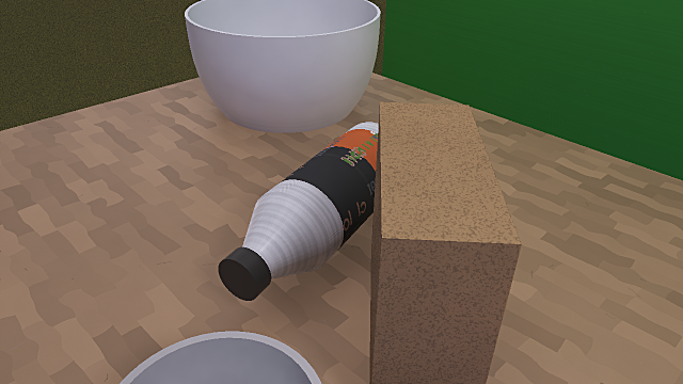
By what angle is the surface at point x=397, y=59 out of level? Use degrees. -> 90 deg
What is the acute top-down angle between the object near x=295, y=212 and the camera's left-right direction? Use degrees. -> 60 deg
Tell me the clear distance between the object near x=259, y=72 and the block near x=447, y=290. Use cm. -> 18 cm
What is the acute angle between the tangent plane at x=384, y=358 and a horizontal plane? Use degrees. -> 90 deg
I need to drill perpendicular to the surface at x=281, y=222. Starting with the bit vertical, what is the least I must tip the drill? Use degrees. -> 31 deg
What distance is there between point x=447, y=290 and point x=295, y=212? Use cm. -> 13 cm
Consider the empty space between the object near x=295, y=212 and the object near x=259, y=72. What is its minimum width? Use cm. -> 8 cm
